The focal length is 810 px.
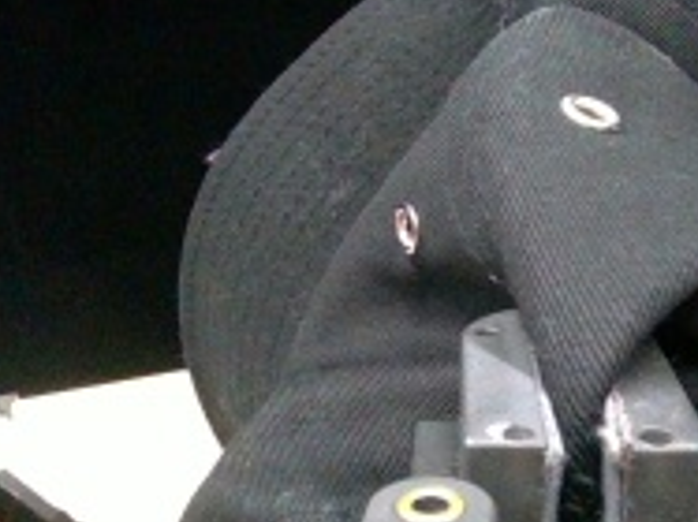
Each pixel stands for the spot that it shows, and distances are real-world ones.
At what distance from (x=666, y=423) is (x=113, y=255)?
1.23m

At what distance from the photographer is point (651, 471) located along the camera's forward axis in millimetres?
74

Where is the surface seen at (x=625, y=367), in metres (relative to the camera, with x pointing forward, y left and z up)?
(0.086, -0.030, -0.012)

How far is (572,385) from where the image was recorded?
0.08 meters

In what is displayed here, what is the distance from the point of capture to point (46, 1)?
43.18 inches

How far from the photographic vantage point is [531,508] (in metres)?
0.08

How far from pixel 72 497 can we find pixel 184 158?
77.3 centimetres

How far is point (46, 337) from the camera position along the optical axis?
126.2 centimetres

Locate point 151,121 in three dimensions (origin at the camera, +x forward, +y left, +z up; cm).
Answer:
(120.0, 26.9, 19.3)

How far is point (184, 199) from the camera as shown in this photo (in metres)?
1.26

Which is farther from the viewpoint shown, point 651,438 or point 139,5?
point 139,5

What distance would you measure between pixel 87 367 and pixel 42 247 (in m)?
0.21

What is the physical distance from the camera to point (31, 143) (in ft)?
3.78

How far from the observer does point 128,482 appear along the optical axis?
21.27 inches

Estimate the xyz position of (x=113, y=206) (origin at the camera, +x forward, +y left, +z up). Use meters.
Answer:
(1.227, 0.328, 0.075)

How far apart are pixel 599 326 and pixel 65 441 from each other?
0.55 m

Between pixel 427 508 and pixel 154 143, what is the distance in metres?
1.19

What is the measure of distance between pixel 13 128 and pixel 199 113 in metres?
0.24

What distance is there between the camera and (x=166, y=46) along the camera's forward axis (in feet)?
3.84
